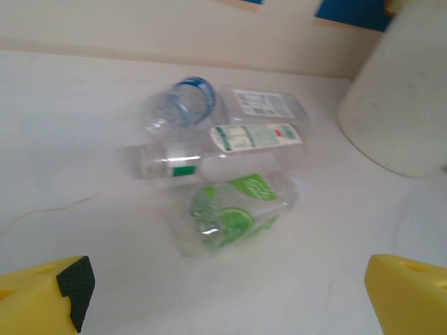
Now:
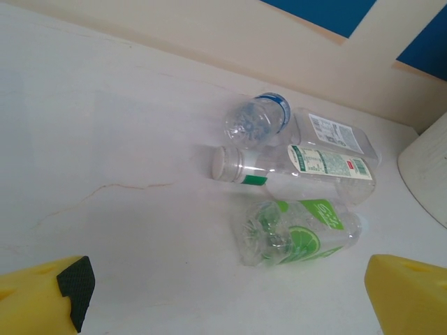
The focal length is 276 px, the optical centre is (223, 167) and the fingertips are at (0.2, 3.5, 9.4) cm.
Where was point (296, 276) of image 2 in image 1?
[243, 253]
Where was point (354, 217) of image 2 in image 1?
[288, 183]
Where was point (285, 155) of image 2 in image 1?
[208, 139]
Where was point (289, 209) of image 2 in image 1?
[216, 193]
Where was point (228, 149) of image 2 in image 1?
[149, 146]
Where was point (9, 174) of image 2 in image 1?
out of view
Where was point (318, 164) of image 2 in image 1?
[244, 140]
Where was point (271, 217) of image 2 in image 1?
[197, 206]
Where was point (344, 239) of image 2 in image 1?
[279, 207]
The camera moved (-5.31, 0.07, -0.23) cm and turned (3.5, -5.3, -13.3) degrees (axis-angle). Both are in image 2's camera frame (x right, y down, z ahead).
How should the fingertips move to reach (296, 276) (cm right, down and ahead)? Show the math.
Same point in image 1: (243, 253)
Lens distortion: small
With the camera's turn undone = (243, 253) rotated by (-3.5, 5.3, 13.3) degrees = (246, 278)
Disparity in x = 246 - 296 = -50 px
Pixels from centre = 246 - 223 = 23 px
Depth = (focal length * move right - pixels from centre * move ahead) / disparity = (276 * (-5.31) - 23 * (-0.23)) / (-50) = (-1465.56 - (-5.29)) / (-50) = -1460.27 / (-50) = 29.2 cm
Right of the camera = (x - centre x) * depth / focal length = (296 - 223) * 29.2 / 276 = 7.7 cm
Down from the camera = (y - centre y) * depth / focal length = (276 - 167) * 29.2 / 276 = 11.5 cm
From the fingertips = (right, down, depth) - fingertips = (7.7, 11.5, 29.2) - (0.2, 3.5, 9.4) = (7.5, 8.0, 19.8) cm
Between the fingers? no
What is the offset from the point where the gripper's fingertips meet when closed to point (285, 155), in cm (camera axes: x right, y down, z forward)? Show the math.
Same point in image 1: (208, 139)
Lens distortion: small
With the camera's turn undone = (208, 139) rotated by (-3.5, 5.3, 13.3) degrees = (238, 156)
Disparity in x = 238 - 285 = -47 px
Pixels from centre = 238 - 223 = 15 px
Depth = (focal length * move right - pixels from centre * move ahead) / disparity = (276 * (-5.31) - 15 * (-0.23)) / (-47) = (-1465.56 - (-3.45)) / (-47) = -1462.11 / (-47) = 31.1 cm
Right of the camera = (x - centre x) * depth / focal length = (285 - 223) * 31.1 / 276 = 7.0 cm
Down from the camera = (y - centre y) * depth / focal length = (155 - 167) * 31.1 / 276 = -1.4 cm
From the fingertips = (right, down, depth) - fingertips = (7.0, -1.4, 31.1) - (0.2, 3.5, 9.4) = (6.8, -4.9, 21.7) cm
Between the fingers? no
